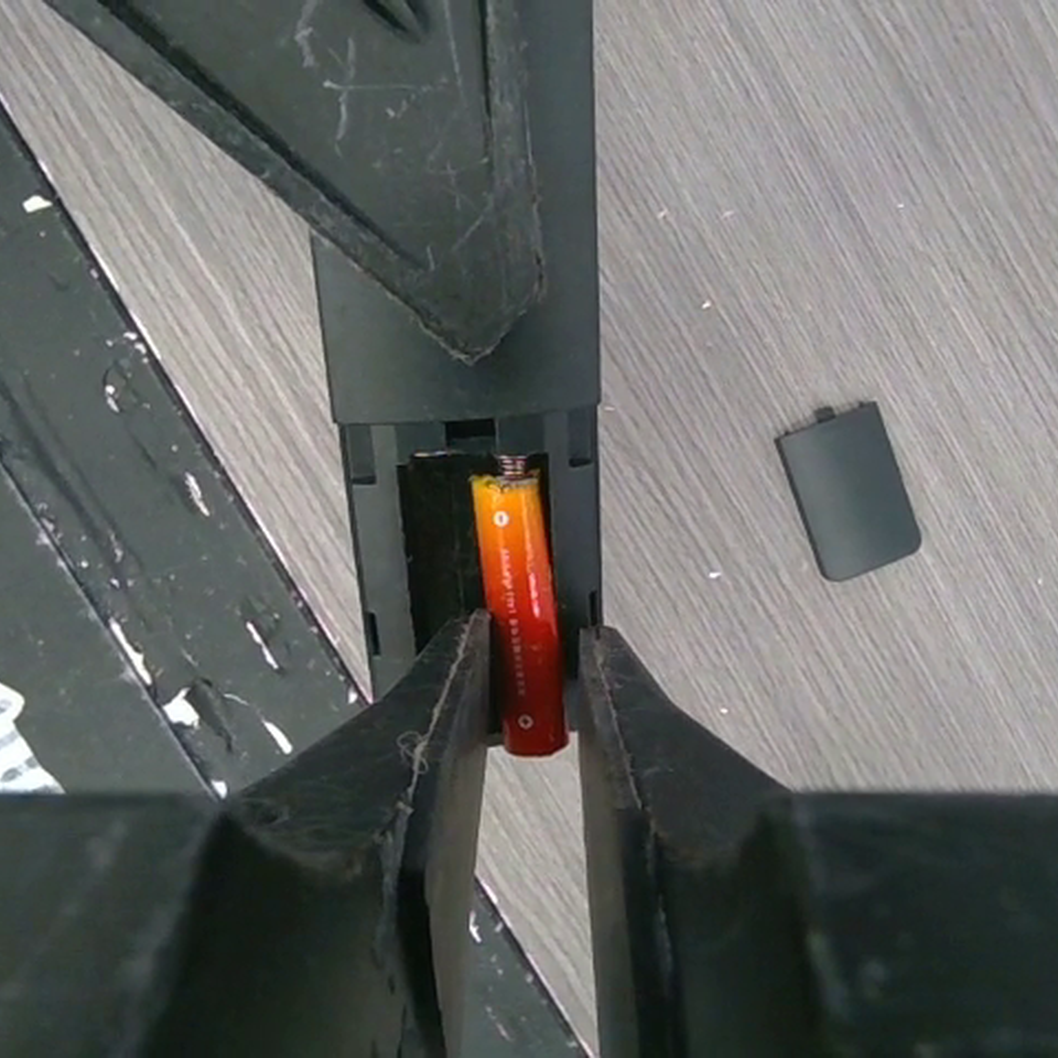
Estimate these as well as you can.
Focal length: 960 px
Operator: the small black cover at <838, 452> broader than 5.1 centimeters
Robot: Nope.
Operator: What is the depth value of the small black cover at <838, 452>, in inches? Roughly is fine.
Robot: Around 13 inches.
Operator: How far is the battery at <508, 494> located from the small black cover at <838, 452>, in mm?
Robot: Around 229 millimeters.
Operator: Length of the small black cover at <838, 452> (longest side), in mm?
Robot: Around 59 millimeters.
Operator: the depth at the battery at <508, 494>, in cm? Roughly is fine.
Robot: Around 13 centimeters.
